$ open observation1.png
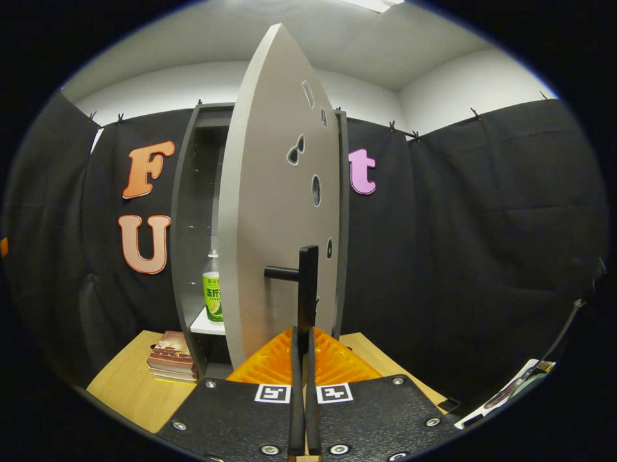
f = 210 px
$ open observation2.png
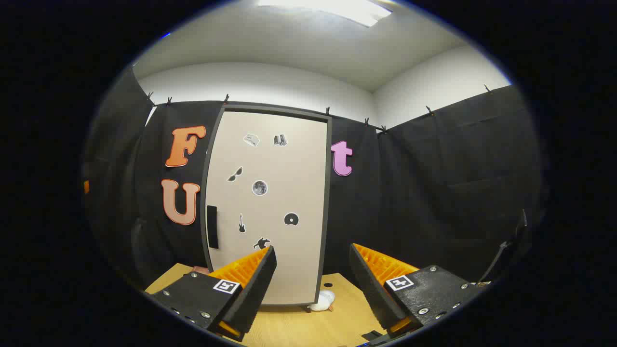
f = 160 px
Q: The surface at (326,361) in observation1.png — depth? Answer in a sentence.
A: The camera is 3.3 inches from the surface at (326,361) in observation1.png.
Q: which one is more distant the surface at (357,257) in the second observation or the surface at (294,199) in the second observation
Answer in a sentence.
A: The surface at (294,199) in the second observation is more distant.
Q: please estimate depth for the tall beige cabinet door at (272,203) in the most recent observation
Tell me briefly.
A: Estimated at 17.7 inches.
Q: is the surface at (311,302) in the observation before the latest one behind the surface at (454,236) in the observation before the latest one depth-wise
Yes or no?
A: No
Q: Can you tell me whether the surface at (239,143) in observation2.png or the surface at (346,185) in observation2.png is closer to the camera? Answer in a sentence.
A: I'd say the surface at (239,143) in observation2.png.
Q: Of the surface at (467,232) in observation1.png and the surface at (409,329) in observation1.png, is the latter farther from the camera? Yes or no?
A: Yes
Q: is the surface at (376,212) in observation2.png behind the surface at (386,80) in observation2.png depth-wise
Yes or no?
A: No
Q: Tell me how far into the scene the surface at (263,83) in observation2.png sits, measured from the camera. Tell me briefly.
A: About 50.2 inches from the camera.
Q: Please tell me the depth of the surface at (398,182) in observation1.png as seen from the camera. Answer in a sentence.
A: It's roughly 41.4 inches from the lens.
